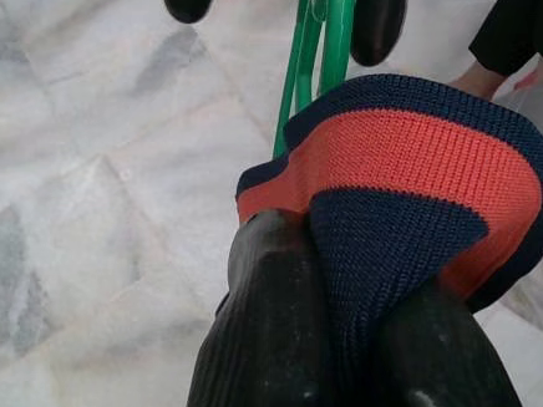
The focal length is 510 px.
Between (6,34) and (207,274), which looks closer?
(207,274)

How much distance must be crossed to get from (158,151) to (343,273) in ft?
2.999

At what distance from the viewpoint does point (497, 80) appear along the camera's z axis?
0.844m

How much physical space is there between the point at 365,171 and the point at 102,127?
961mm

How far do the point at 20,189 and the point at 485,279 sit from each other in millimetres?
964

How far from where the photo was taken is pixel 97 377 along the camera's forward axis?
0.806 meters

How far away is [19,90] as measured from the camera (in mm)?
981

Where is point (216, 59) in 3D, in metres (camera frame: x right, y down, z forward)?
(-0.110, -0.292, 1.019)

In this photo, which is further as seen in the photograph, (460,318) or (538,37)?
(538,37)

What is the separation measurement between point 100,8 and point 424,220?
1134 millimetres

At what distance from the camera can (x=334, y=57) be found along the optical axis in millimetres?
123

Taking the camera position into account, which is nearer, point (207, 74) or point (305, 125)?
point (305, 125)

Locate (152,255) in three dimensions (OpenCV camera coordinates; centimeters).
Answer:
(-20.3, 9.0, 87.6)

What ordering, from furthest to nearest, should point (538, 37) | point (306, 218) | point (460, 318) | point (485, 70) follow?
point (485, 70) → point (538, 37) → point (306, 218) → point (460, 318)

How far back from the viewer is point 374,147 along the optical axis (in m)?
0.067

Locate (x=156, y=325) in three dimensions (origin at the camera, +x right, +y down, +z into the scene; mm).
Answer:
(-188, 200, 835)

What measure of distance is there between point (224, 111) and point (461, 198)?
939mm

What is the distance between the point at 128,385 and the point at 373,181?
0.826 meters

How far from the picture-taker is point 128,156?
0.939 meters

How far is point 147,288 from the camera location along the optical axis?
0.856 meters

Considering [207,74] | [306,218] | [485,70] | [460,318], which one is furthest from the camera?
[207,74]

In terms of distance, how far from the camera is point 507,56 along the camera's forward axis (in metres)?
0.782

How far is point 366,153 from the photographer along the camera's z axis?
0.222 ft
